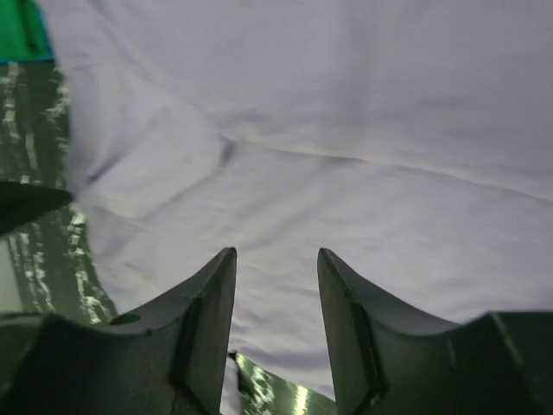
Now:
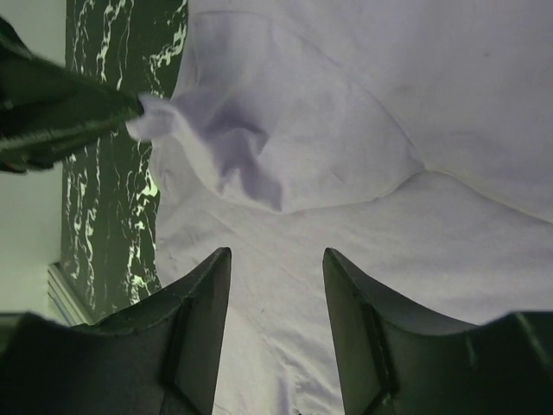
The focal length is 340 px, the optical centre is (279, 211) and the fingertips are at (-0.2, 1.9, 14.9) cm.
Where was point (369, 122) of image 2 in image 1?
[193, 119]
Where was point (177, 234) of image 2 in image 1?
[107, 247]
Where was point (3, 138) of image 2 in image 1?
out of view
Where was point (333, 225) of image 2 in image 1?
[203, 199]
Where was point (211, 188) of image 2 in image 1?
[118, 202]
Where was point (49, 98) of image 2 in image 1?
out of view
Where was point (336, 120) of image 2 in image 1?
[175, 124]
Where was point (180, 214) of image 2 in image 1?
[104, 230]
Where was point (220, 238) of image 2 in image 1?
[137, 238]
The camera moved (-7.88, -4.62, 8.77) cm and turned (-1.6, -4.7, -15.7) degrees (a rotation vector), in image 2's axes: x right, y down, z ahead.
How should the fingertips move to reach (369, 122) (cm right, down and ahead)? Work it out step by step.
Match in image 1: (193, 119)
Lens distortion: small
With the camera's turn undone = (193, 119) rotated by (1.6, 4.7, 15.7) degrees = (250, 94)
Parallax in x = 250 − 369 = -119 px
Pixels from centre = 250 − 279 = -29 px
Depth = (focal length × move right − pixels from centre × move ahead) / parallax = (340 × (-7.88) − (-29) × 8.77) / (-119) = (-2679.2 − (-254.33)) / (-119) = -2424.87 / (-119) = 20.4 cm
Right of the camera = (x − centre x) × depth / focal length = (369 − 279) × 20.4 / 340 = 5.4 cm
Down from the camera = (y − centre y) × depth / focal length = (122 − 211) × 20.4 / 340 = -5.3 cm
From the fingertips = (right, down, depth) − fingertips = (5.4, -5.3, 20.4) − (-0.2, 1.9, 14.9) = (5.6, -7.2, 5.5) cm
Between the fingers? no
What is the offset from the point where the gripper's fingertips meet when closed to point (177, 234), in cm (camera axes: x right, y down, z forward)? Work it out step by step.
Match in image 1: (107, 247)
Lens distortion: small
With the camera's turn undone = (107, 247) rotated by (1.6, 4.7, 15.7) degrees = (139, 194)
Parallax in y = 194 − 234 = -40 px
Pixels from centre = 194 − 211 = -17 px
Depth = (focal length × move down − pixels from centre × move ahead) / parallax = (340 × (-4.62) − (-17) × 8.77) / (-40) = (-1570.8 − (-149.09)) / (-40) = -1421.71 / (-40) = 35.5 cm
Right of the camera = (x − centre x) × depth / focal length = (177 − 279) × 35.5 / 340 = -10.7 cm
Down from the camera = (y − centre y) × depth / focal length = (234 − 211) × 35.5 / 340 = 2.4 cm
From the fingertips = (right, down, depth) − fingertips = (-10.7, 2.4, 35.5) − (-0.2, 1.9, 14.9) = (-10.5, 0.5, 20.6) cm
Between the fingers? no
